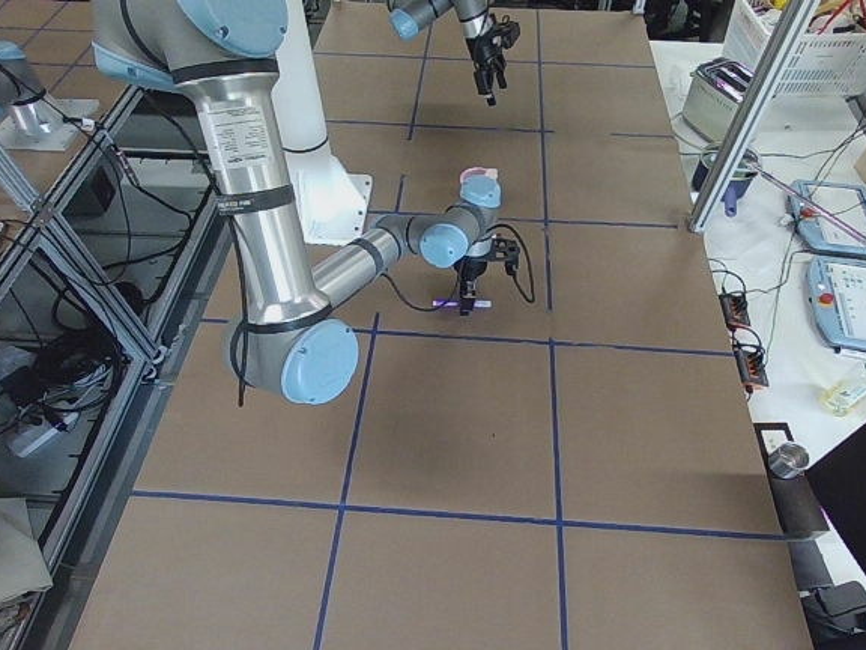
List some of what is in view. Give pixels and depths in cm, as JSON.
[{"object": "orange black connector strip", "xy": [752, 361], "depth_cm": 127.9}, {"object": "white power strip", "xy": [20, 444], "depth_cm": 186.8}, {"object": "white plastic crate", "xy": [842, 42], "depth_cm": 183.1}, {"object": "clear plastic bottle", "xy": [842, 396], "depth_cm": 120.8}, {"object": "small metal cup", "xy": [788, 461], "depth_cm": 108.7}, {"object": "silver toaster", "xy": [717, 88], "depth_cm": 175.3}]
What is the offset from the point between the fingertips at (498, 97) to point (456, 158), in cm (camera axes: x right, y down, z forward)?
-11.4, 13.5, 10.0
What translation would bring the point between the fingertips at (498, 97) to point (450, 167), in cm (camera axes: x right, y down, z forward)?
-13.2, 17.2, 6.6
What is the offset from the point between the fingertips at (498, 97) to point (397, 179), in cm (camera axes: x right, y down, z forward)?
-28.0, 21.6, 3.5
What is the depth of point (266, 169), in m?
0.644
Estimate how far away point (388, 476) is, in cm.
105.8
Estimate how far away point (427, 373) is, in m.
1.188
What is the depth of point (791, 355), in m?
1.343
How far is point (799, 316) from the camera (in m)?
1.413
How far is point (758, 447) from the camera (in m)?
1.107
